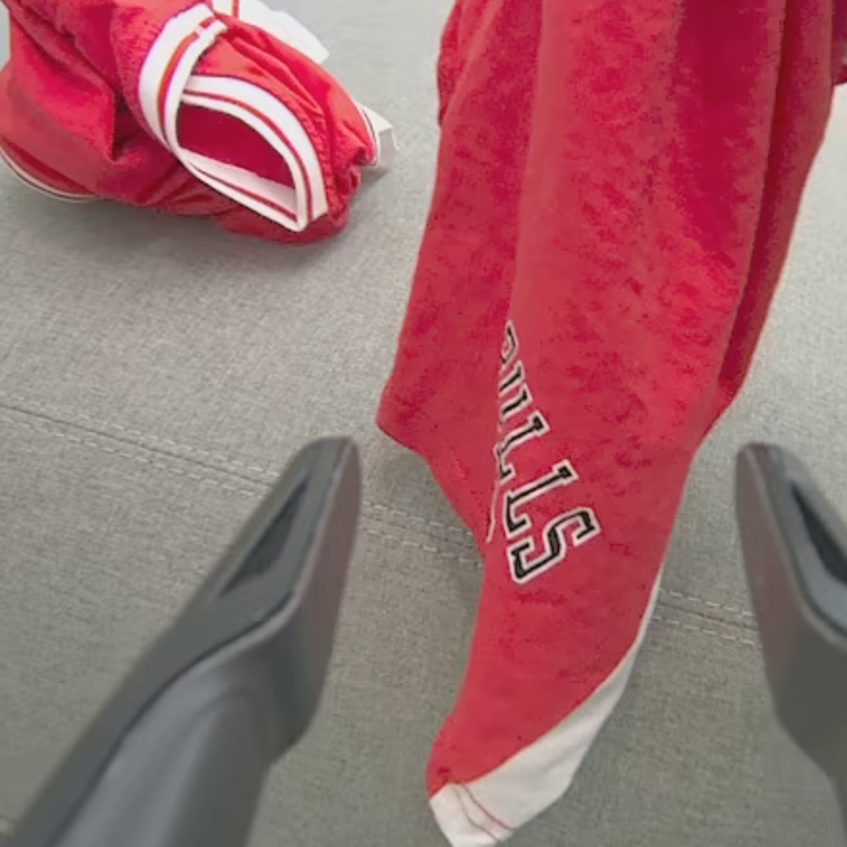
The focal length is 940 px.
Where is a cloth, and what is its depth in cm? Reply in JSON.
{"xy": [170, 107], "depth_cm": 33.4}
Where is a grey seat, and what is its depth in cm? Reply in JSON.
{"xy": [6, 377], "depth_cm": 34.3}
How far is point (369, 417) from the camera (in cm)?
33.9
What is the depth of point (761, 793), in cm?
32.0
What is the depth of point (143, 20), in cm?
33.0
